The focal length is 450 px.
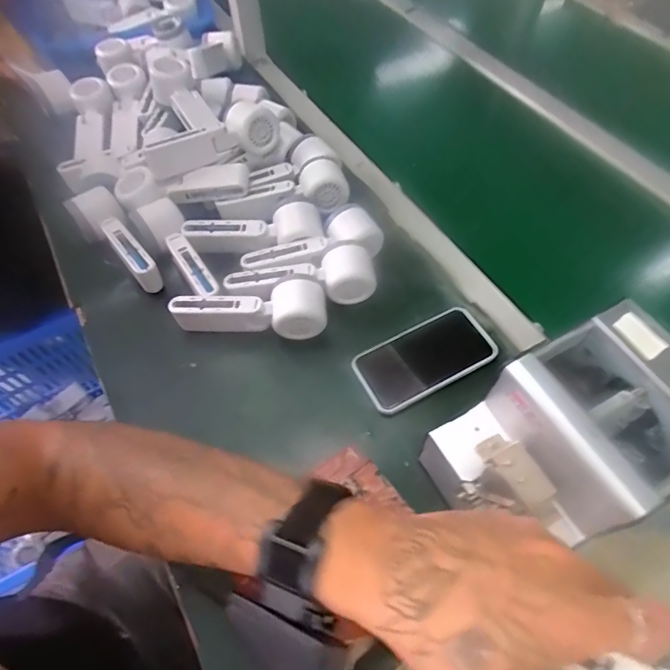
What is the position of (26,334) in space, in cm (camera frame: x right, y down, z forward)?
(-57.5, 0.0, 85.3)

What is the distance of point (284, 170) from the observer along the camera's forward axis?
0.577 m

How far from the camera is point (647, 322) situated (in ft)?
1.099

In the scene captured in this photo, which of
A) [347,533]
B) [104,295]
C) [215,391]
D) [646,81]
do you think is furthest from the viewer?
[646,81]

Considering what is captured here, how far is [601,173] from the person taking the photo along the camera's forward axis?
103.8 centimetres

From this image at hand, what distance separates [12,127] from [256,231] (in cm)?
45.9

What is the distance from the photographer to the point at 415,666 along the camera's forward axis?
0.681 ft

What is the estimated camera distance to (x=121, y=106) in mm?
638

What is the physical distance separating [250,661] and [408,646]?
0.198 meters

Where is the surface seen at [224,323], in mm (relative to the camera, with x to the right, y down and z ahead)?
(-118, -12, 485)

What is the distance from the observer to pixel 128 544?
27.8 cm

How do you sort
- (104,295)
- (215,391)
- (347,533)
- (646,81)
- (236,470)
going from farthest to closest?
(646,81)
(104,295)
(215,391)
(236,470)
(347,533)

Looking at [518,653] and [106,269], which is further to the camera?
[106,269]

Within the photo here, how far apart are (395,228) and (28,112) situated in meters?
0.544

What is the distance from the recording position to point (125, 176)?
1.854ft

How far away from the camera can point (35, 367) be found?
920mm

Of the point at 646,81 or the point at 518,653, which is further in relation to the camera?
the point at 646,81

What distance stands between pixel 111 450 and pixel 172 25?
2.257 ft

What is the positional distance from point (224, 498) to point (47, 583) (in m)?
0.359

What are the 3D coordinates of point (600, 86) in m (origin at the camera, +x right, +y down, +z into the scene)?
(0.524, -0.490, 0.896)

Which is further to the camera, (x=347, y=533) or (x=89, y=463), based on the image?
(x=89, y=463)

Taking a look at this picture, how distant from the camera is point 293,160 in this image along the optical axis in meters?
0.587

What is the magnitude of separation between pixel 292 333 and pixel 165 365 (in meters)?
0.145
